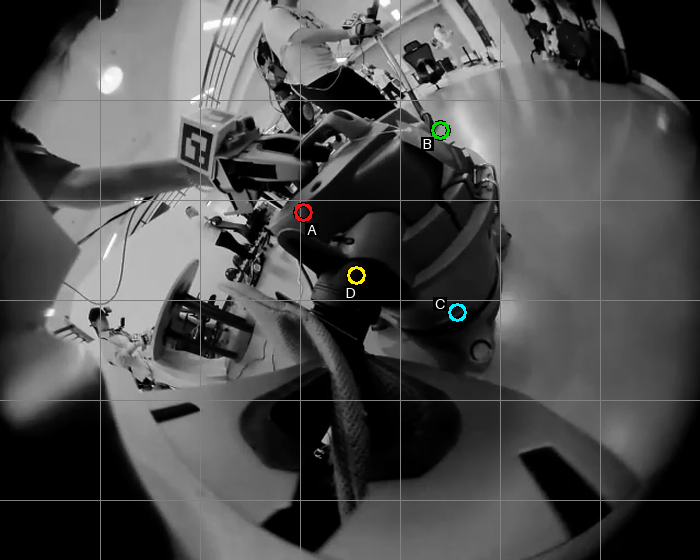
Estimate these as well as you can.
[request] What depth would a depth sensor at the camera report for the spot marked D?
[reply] around 121 mm
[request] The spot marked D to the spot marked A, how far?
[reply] around 66 mm
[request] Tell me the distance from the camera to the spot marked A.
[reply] around 126 mm
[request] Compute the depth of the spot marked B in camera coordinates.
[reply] around 878 mm
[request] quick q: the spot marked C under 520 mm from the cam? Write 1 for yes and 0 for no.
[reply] 1
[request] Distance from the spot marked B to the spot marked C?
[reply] around 1365 mm
